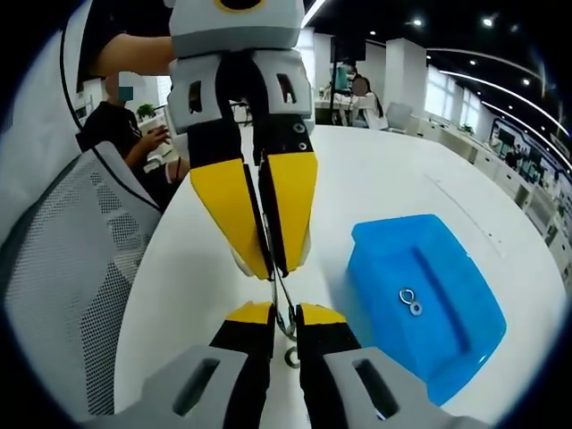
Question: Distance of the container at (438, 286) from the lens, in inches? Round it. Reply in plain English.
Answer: Seen from the camera, the container at (438, 286) lies at a depth of 6 in.

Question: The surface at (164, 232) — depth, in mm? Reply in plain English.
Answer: Relative to the camera, the surface at (164, 232) sits at a depth of 223 mm.

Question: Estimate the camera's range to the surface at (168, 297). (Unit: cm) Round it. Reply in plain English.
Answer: The depth of the surface at (168, 297) is 15 cm.

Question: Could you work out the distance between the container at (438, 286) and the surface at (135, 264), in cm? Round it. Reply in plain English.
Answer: The distance from the container at (438, 286) to the surface at (135, 264) is 40 cm.

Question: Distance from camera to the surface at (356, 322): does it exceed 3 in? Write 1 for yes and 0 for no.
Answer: 1

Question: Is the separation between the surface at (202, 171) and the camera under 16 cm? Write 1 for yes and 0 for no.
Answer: 1

